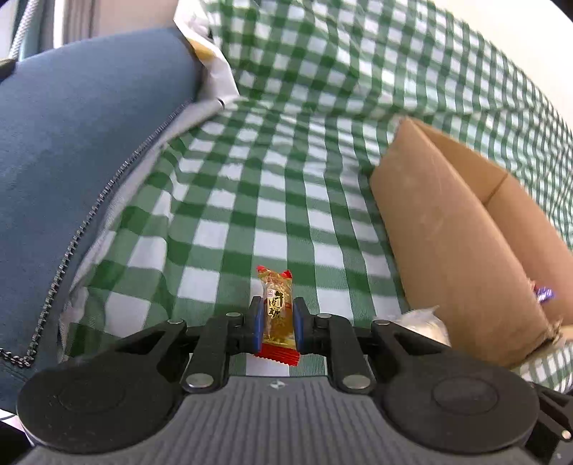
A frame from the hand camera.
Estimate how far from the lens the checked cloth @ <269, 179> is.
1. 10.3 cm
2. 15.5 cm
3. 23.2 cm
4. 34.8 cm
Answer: 4.
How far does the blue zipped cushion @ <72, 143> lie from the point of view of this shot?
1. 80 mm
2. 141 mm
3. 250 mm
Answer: 2.
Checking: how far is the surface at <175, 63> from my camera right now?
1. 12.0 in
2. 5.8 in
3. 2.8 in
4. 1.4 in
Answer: 1.
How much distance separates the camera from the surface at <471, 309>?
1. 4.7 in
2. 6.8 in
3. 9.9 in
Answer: 2.
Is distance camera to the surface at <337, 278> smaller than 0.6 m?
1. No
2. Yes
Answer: 2.
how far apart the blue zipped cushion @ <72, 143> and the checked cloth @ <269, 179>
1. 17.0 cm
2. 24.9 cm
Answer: 2.
